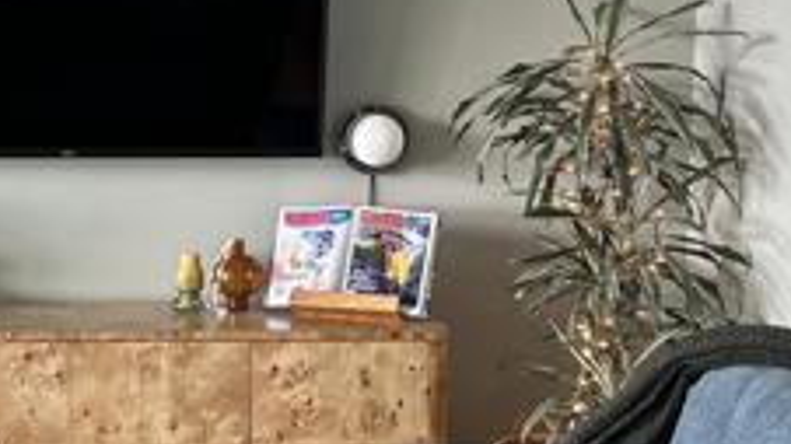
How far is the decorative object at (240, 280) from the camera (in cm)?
470.2
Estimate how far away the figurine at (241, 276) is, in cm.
470.2
